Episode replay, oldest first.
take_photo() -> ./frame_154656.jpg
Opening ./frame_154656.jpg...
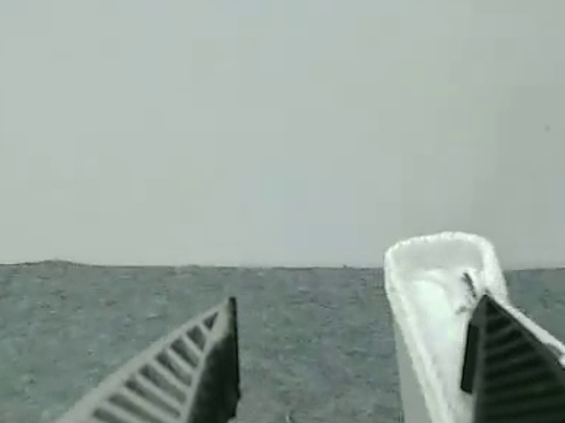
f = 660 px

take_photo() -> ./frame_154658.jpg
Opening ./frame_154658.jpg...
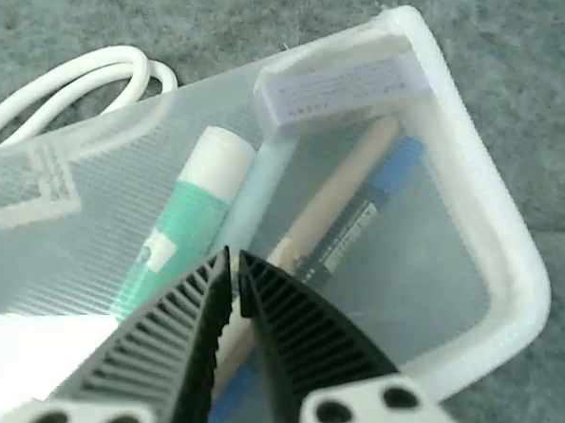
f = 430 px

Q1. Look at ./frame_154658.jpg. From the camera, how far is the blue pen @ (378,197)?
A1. 5.9 inches.

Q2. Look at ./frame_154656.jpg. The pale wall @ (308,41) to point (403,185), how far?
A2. 5.3 inches.

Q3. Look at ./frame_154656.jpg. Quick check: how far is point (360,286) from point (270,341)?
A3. 3.7 inches.

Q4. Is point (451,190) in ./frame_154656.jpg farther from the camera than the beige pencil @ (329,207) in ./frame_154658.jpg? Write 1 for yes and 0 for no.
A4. 1

